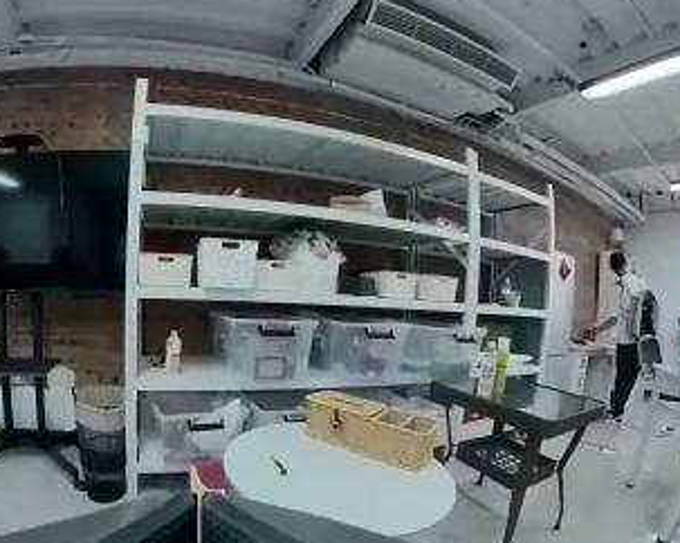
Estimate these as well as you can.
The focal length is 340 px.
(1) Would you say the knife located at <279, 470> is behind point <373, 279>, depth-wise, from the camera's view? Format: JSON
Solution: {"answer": false}
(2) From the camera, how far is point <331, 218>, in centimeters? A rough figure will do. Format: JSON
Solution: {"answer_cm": 174}
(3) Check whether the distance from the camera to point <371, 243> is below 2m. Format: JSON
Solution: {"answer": false}
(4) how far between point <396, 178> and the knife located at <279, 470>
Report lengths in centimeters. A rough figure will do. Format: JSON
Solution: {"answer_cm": 225}
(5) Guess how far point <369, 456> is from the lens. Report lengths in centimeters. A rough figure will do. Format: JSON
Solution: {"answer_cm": 74}
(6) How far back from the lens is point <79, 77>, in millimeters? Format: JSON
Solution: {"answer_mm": 1721}
